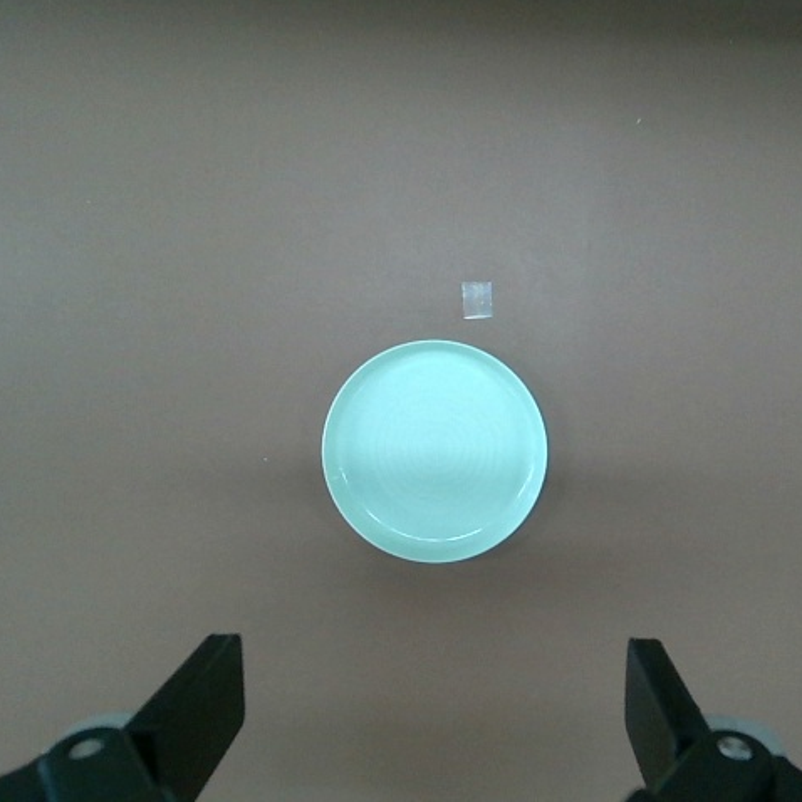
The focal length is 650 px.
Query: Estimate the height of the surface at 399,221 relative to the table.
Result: Relative to the table, the height of the surface at 399,221 is 0.0 cm.
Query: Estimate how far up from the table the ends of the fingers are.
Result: The tool tip's height over the table is 38.8 cm.
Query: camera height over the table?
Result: The lens's height over the table is 54.6 cm.
